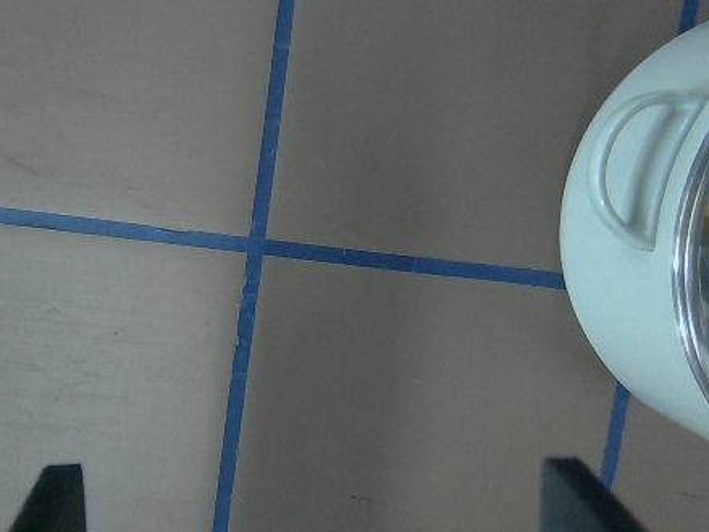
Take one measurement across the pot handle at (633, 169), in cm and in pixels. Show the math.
True size ≈ 6.8 cm
Opposite edges: (612, 230), (661, 92)
Apparent size = √((661 - 612)² + (230 - 92)²) = 146 px
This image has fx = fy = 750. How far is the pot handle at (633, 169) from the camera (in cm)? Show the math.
Distance from the camera = focal length · true size / apparent size = 750 · 6.8 / 146 = 34.9 cm
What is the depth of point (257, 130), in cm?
45.3
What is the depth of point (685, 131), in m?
0.341
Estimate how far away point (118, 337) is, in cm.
46.3
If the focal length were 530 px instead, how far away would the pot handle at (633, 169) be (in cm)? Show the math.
Distance from the camera = focal length · true size / apparent size = 530 · 6.8 / 146 = 24.7 cm
